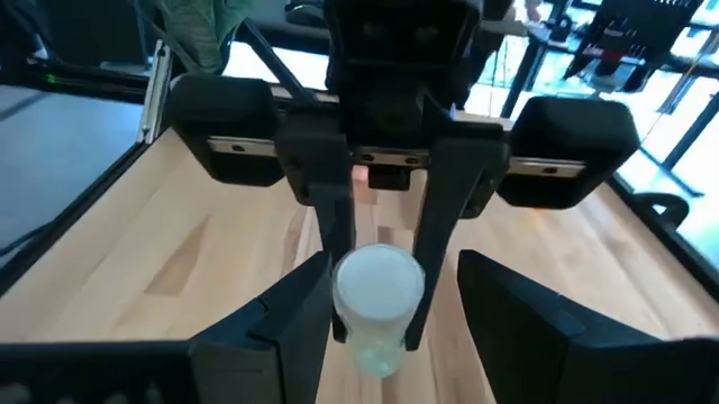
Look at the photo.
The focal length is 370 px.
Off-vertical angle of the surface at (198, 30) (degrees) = 2
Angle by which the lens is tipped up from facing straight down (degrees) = 52
